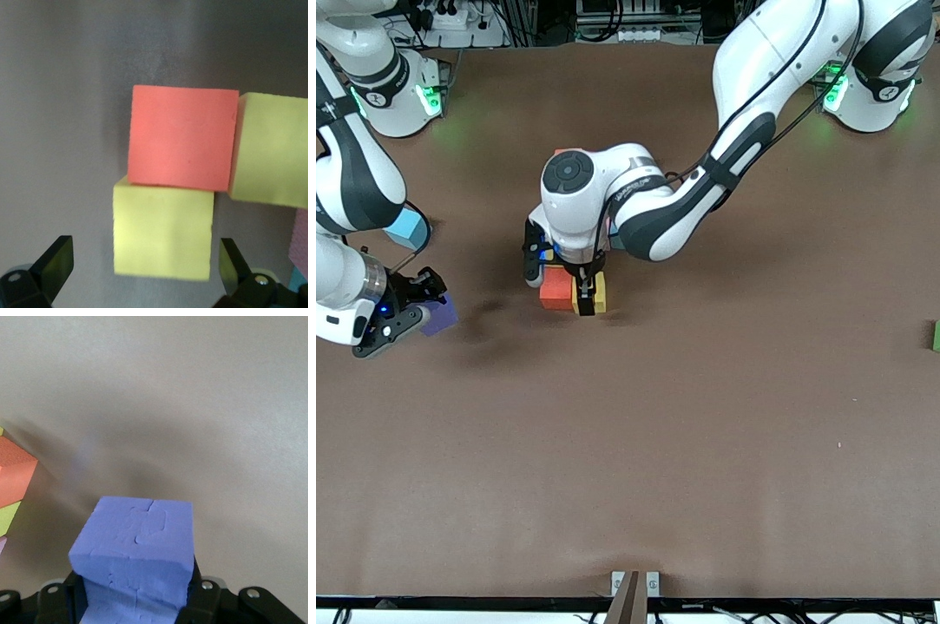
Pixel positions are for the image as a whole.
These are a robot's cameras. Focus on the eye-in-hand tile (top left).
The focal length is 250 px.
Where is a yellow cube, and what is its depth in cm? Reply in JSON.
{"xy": [163, 232], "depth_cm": 15.6}
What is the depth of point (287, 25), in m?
0.18
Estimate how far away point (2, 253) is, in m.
0.23
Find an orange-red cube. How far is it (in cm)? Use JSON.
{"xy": [183, 136], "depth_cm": 14.6}
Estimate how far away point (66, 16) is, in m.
0.20
